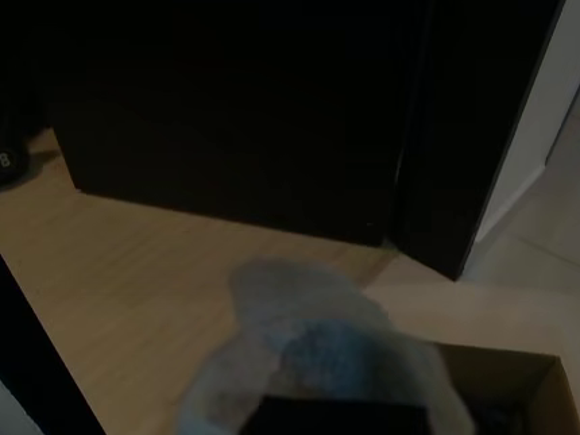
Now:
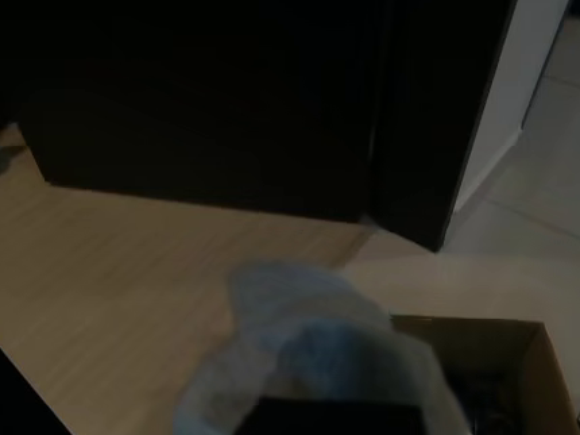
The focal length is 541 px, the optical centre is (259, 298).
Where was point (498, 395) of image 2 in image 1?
[511, 426]
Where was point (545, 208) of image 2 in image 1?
[565, 244]
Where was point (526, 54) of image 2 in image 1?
[555, 93]
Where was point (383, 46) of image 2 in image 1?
[416, 78]
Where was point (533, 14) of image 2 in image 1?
[564, 55]
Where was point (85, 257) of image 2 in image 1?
[110, 264]
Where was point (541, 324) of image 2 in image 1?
[557, 358]
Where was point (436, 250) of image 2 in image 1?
[455, 279]
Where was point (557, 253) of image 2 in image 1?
[576, 289]
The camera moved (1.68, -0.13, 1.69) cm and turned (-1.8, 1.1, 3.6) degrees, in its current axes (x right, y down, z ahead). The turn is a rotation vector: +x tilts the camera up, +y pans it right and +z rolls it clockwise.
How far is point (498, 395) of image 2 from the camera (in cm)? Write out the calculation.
Match in image 1: (511, 426)
Lens distortion: small
Corrected for the turn = (511, 426) rotated by (1.8, -1.1, -3.6) degrees = (504, 392)
Shift in x = 504 - 498 = 6 px, too small to triangulate
Depth ≈ 77.5 cm
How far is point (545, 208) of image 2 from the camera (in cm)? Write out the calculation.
Match in image 1: (565, 244)
Lens distortion: small
Corrected for the turn = (565, 244) rotated by (1.8, -1.1, -3.6) degrees = (548, 209)
Shift in x = 548 - 545 = 3 px, too small to triangulate
Depth ≈ 105.1 cm
